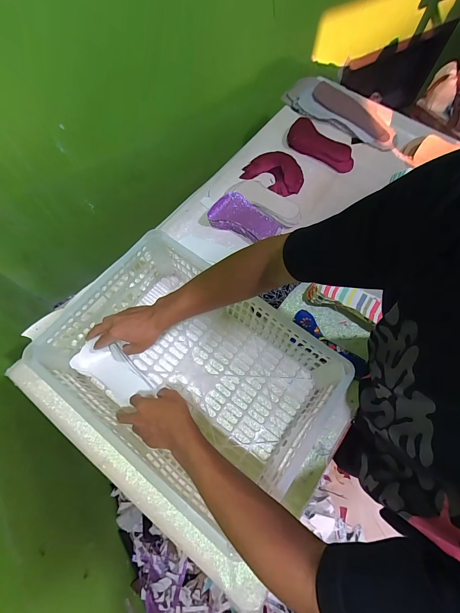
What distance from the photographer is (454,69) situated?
0.920m

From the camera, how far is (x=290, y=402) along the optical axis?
57.0 centimetres

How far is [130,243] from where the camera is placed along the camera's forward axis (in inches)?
48.88

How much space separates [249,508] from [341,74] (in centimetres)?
149.6

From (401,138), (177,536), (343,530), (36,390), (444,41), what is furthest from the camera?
(444,41)

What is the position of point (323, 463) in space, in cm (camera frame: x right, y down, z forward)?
(17.0, 28.7, 52.8)

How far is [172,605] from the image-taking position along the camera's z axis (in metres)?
0.898

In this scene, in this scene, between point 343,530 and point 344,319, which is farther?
point 343,530

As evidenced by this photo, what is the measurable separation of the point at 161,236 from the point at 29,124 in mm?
575

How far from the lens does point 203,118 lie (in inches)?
44.03

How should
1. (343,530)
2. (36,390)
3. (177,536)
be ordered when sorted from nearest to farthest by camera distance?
1. (177,536)
2. (36,390)
3. (343,530)

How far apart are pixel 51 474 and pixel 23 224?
2.542ft

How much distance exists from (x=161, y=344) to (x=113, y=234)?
2.460 feet

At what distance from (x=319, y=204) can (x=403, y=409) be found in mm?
560

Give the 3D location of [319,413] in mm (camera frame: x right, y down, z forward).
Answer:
(138, 165, 448)

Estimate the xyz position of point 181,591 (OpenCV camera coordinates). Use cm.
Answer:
(-15.3, 90.2, 91.6)

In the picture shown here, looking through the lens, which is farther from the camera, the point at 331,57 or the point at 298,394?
the point at 331,57

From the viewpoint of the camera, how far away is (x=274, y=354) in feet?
1.986

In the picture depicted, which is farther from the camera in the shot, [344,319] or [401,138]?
[401,138]

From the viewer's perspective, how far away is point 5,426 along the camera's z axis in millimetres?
720

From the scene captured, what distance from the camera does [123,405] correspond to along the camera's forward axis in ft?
1.792

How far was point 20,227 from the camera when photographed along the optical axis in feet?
3.151

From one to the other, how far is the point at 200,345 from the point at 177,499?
28.1 centimetres
